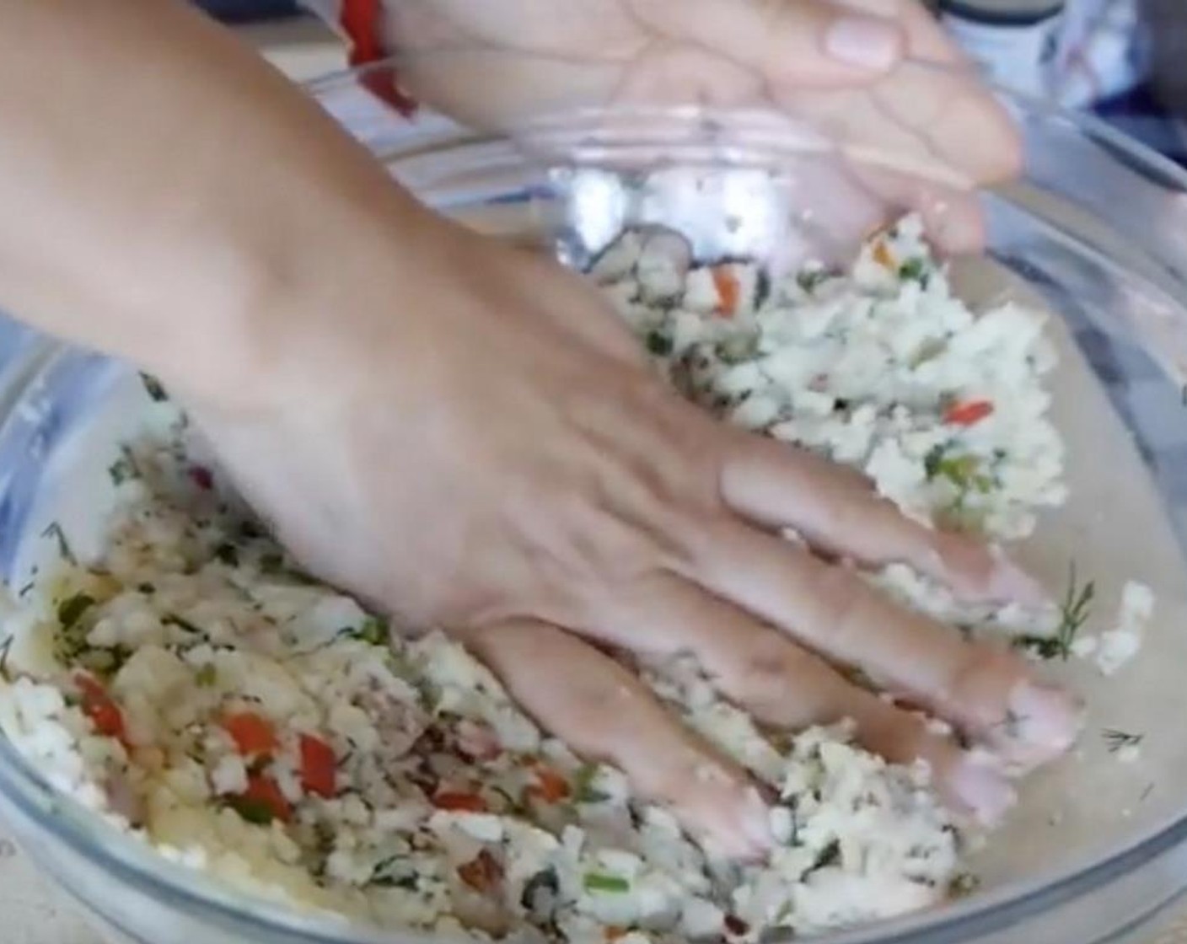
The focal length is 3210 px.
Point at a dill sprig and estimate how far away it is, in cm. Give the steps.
Location: (1066, 621)
Opposite edges: (1044, 658), (1087, 581)
Size in pixels = sqrt((1087 - 1044)**2 + (658 - 581)**2) = 88 px
Real size ~ 1.9 cm
Depth = focal length * real size / size in pixels = 3210 * 1.9 / 88 = 69.3 cm
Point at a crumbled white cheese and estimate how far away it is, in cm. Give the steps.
Location: (1125, 628)
Opposite edges: (1105, 673), (1146, 586)
Size in pixels = sqrt((1146 - 1105)**2 + (673 - 586)**2) = 96 px
Real size ~ 2.1 cm
Depth = focal length * real size / size in pixels = 3210 * 2.1 / 96 = 70.2 cm
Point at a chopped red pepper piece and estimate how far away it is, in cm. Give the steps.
Location: (99, 706)
Opposite edges: (78, 673), (121, 740)
Size in pixels = sqrt((121 - 78)**2 + (740 - 673)**2) = 80 px
Real size ~ 1.6 cm
Depth = focal length * real size / size in pixels = 3210 * 1.6 / 80 = 64.2 cm
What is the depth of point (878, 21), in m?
0.794
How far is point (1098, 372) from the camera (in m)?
0.756
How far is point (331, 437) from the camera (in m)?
0.663
